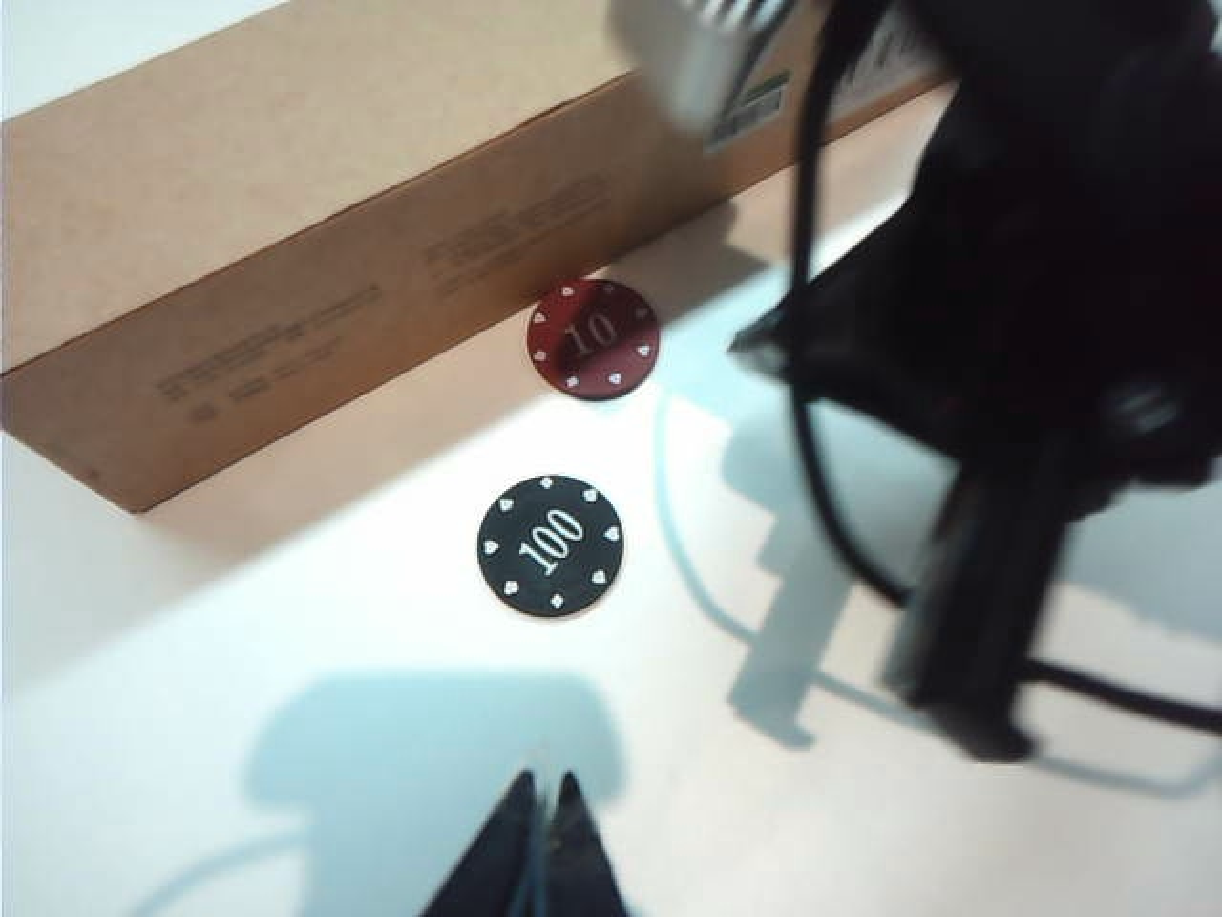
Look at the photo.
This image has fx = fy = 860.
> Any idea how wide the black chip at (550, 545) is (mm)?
~38 mm
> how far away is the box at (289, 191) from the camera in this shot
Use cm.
~18.6 cm
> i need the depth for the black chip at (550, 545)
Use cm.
~22.6 cm
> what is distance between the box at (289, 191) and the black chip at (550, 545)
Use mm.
~103 mm
